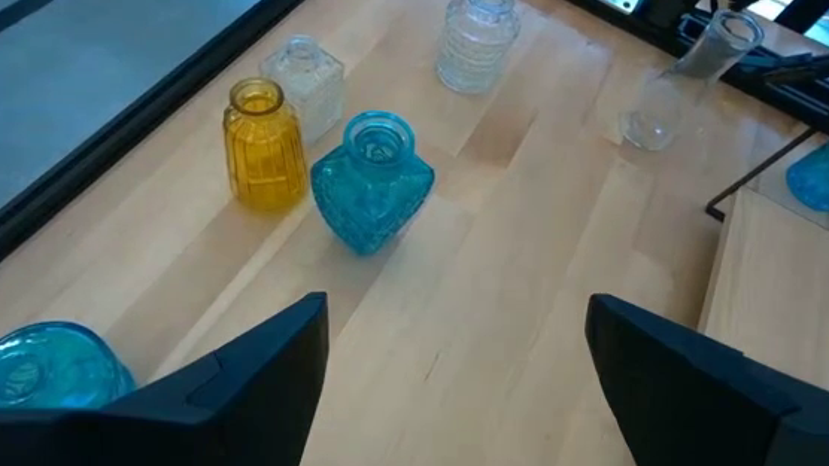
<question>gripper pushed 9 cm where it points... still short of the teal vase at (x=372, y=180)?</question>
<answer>Yes.</answer>
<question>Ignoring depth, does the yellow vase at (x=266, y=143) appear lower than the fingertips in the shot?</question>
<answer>No.</answer>
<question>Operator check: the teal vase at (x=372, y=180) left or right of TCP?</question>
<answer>Left.</answer>
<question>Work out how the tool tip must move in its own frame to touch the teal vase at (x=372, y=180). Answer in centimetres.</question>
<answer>3.8 cm to the left, 2.6 cm down, 22.1 cm forward.</answer>
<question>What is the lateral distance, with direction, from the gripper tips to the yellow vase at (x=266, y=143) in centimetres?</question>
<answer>11.8 cm to the left.</answer>
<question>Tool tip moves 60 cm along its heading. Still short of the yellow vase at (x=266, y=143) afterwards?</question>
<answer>No.</answer>
